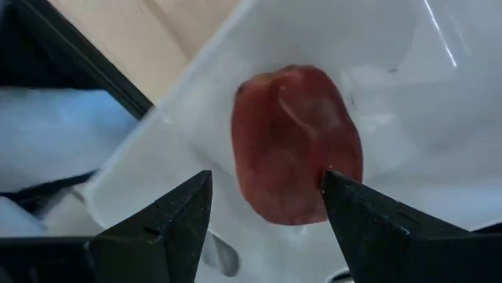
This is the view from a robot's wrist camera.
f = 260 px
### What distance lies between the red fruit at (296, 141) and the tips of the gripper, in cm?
Around 2.4cm to the red fruit at (296, 141).

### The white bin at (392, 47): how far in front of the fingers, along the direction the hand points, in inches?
Something like 1.7in.

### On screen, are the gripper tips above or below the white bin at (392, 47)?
In the shot, the gripper tips are below the white bin at (392, 47).

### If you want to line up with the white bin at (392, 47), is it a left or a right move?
Easy: right.

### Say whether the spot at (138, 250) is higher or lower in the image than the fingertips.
In the image, the spot at (138, 250) appears lower than the fingertips.

